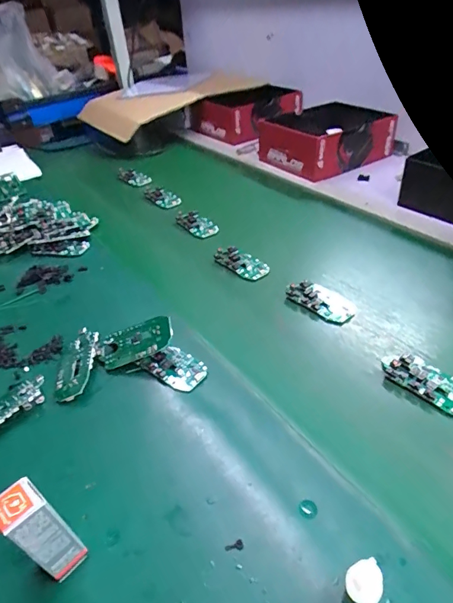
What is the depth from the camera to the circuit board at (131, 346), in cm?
49.0
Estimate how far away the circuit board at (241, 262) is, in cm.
64.6
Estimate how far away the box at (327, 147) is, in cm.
93.7
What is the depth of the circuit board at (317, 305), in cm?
55.8
